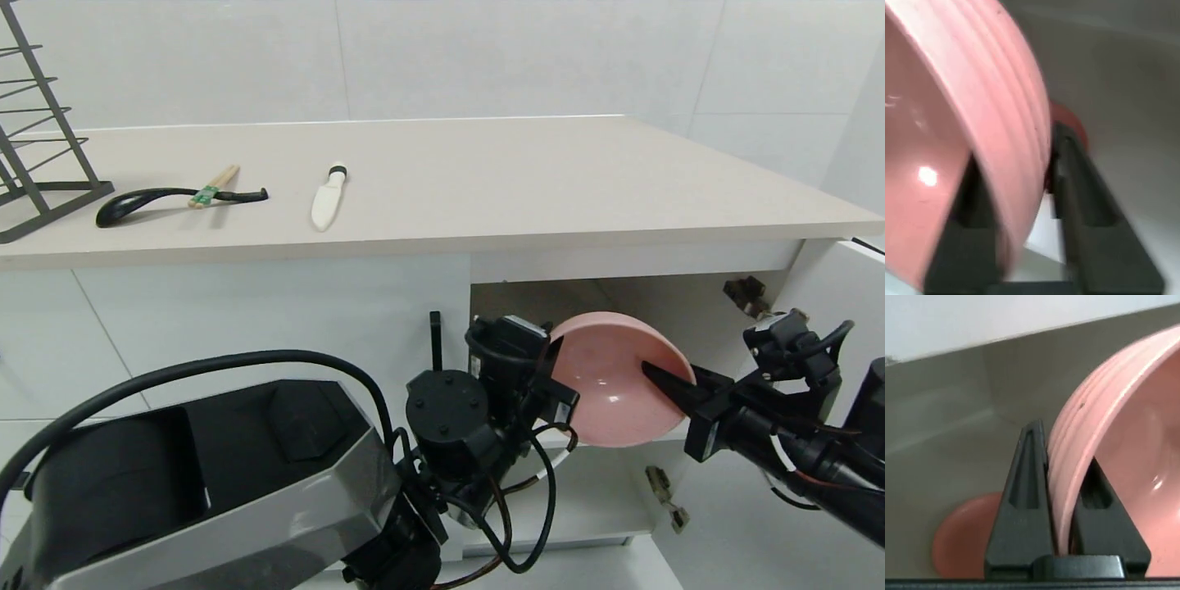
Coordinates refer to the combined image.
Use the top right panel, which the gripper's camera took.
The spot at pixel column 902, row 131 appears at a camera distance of 15.5 centimetres.
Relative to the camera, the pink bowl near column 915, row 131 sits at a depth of 15.5 centimetres.
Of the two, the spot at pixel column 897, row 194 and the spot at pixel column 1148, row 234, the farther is the spot at pixel column 1148, row 234.
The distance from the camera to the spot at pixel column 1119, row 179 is 38.0 centimetres.
